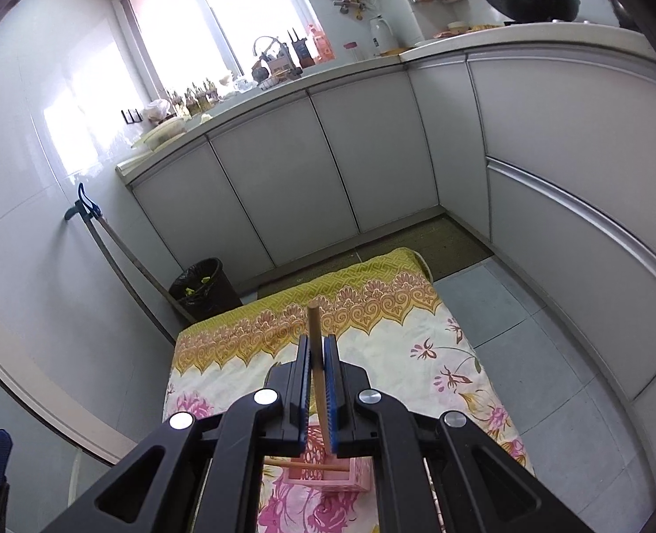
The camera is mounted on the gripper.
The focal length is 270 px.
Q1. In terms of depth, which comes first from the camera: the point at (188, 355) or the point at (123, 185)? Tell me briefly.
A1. The nearer one is the point at (188, 355).

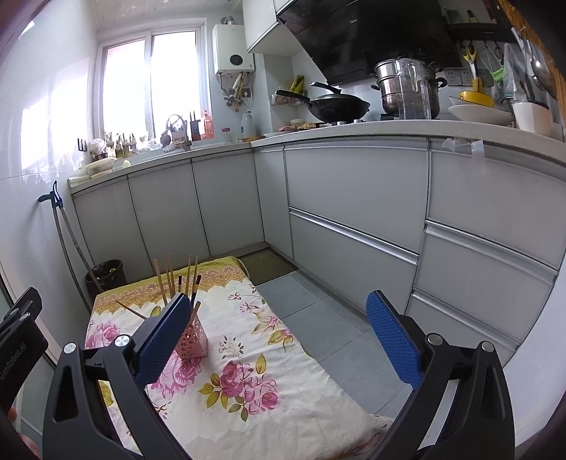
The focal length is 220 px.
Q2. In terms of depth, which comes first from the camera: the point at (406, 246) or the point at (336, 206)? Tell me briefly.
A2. The nearer one is the point at (406, 246).

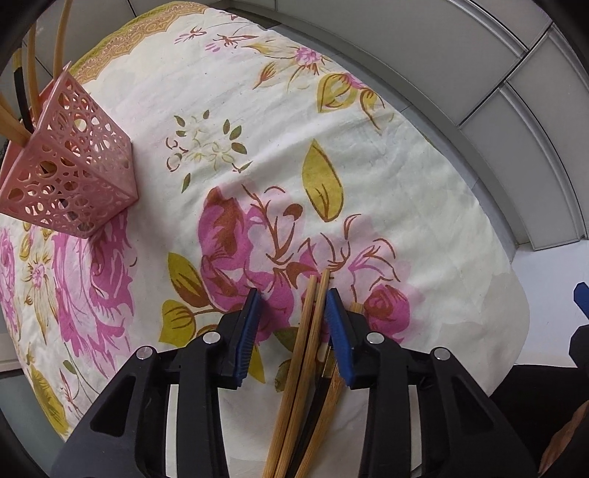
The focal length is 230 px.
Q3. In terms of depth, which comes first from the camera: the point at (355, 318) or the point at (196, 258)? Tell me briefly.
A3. The nearer one is the point at (355, 318).

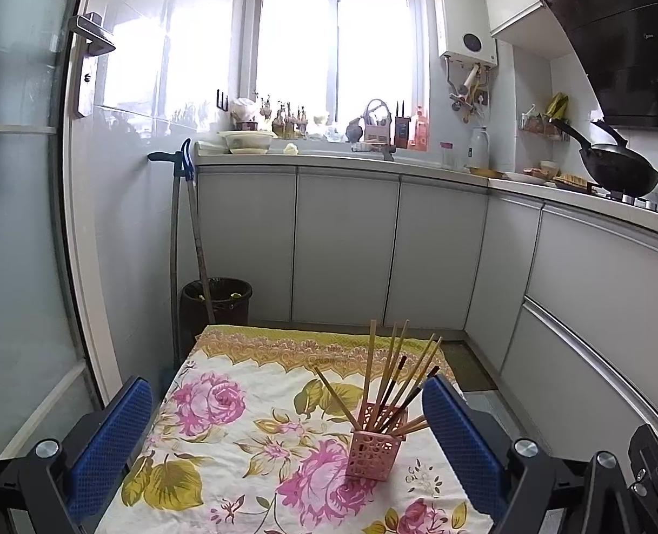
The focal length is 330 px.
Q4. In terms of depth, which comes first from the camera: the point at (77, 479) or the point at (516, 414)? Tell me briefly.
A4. The nearer one is the point at (77, 479).

